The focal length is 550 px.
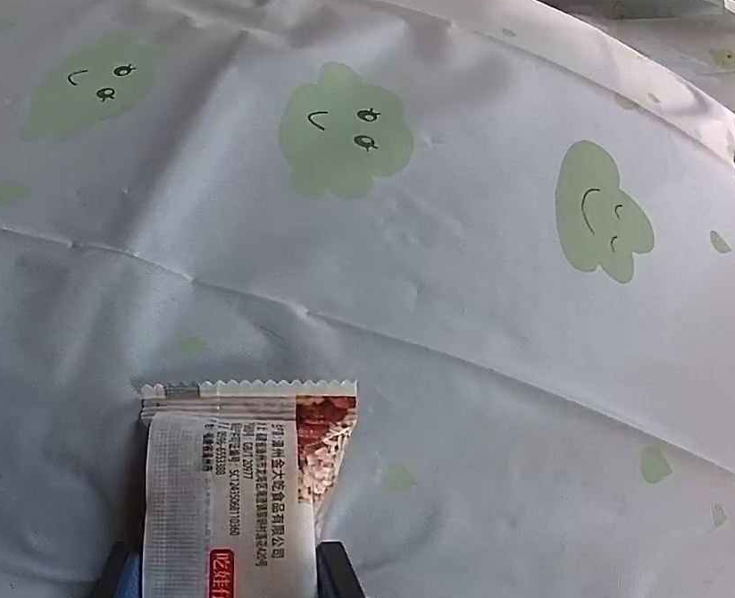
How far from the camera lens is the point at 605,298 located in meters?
0.175

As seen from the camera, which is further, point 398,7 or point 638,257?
point 398,7

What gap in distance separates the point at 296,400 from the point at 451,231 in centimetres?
7.9

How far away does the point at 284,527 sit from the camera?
0.104 metres

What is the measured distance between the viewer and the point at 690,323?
0.181 metres

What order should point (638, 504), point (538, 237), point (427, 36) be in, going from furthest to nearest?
point (427, 36) > point (538, 237) > point (638, 504)

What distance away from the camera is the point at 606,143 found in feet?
0.716

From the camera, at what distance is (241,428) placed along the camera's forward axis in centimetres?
11.7

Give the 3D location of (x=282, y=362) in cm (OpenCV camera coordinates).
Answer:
(-2.1, 1.6, 13.7)

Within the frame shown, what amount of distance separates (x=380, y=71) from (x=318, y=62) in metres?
0.024

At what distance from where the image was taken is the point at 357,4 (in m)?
0.229

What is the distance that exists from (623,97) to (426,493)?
0.222 m

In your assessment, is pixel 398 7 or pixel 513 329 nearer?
pixel 513 329

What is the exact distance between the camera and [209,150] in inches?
6.60

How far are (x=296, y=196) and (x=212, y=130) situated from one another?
3.9cm

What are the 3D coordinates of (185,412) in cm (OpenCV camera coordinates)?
(-4.2, 2.6, 12.0)

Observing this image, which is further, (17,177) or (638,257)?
(638,257)

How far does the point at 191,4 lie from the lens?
0.210m

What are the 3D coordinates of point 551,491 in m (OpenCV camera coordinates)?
(0.052, 0.048, 0.137)

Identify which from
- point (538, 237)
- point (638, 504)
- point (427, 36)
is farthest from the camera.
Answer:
point (427, 36)

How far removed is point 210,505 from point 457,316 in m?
0.087

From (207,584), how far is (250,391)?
1.78 inches

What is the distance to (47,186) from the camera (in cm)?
15.0
